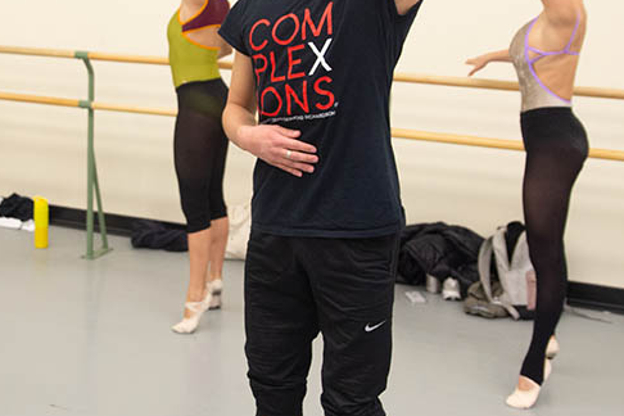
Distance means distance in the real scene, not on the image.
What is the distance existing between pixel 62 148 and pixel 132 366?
8.12 ft

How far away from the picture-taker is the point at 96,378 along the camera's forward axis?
3.70m

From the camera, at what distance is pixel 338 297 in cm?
221

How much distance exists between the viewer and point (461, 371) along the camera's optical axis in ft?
13.3

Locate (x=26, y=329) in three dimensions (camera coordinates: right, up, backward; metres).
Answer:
(-1.15, -0.49, -4.16)

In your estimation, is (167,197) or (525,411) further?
(167,197)

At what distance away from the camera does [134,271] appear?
5.13m

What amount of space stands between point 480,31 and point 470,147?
56 centimetres

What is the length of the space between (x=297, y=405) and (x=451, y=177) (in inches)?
118

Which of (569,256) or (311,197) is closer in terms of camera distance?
(311,197)

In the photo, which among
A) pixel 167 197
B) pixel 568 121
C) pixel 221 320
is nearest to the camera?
pixel 568 121

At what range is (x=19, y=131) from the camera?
20.0ft

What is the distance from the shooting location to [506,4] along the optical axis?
197 inches

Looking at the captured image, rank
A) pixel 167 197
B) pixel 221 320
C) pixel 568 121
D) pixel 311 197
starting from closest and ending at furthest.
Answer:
pixel 311 197, pixel 568 121, pixel 221 320, pixel 167 197

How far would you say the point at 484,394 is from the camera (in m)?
3.82

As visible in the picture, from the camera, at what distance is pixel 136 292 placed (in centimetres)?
478

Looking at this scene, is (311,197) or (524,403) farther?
(524,403)

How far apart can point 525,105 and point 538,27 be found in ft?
0.89

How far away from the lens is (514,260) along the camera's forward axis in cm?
480

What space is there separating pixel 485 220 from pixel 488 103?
566mm

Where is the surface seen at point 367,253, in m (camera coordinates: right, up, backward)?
(0.11, -0.09, -2.21)

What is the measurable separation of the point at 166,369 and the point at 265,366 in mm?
1556

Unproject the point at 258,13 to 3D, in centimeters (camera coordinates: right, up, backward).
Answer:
(-12, 42, -224)
